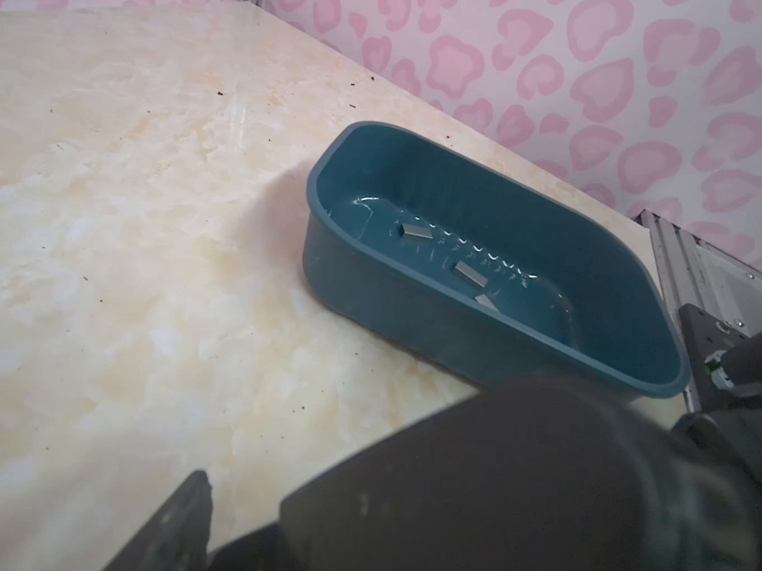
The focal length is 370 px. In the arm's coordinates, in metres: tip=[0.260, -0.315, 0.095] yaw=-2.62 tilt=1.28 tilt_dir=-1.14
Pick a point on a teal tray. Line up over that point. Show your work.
Teal tray: at (396, 133)
Spot straight below the gripper: (274, 570)
Offset right in the picture ~ 0.057 m
Offset up in the picture ~ 0.261 m
Picture right, in the arm's axes = (cos(yaw), sin(yaw)) = (cos(-2.62), sin(-2.62)) = (-0.867, -0.498)
Picture up, in the arm's axes = (-sin(yaw), cos(yaw)) = (0.498, -0.867)
Move = offset right * picture right + offset up * picture up = 0.057 * (-0.867, -0.498) + 0.261 * (0.498, -0.867) = (0.081, -0.255) m
Target = tip + move = (0.260, -0.315) + (0.081, -0.255) = (0.341, -0.570) m
Distance to move = sqrt(0.081**2 + (-0.255)**2) = 0.268 m
Lined up before the move (within 0.02 m)? 0.268 >= 0.02, so no
